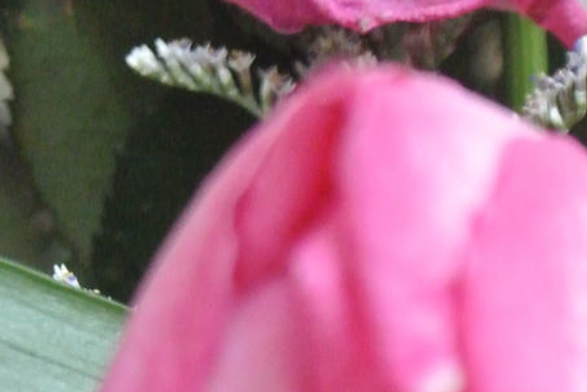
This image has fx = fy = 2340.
Measured from the camera, the closer of the spot at pixel (213, 373) and the green leaf at (87, 76) is the spot at pixel (213, 373).
For the spot at pixel (12, 316) versus the dried flower sprig at (211, 73), the deeper object is the dried flower sprig at (211, 73).
The estimated depth of the spot at pixel (275, 305) from the camera is twelve centimetres.
The distance between the camera and the spot at pixel (455, 239) comes out to twelve centimetres.
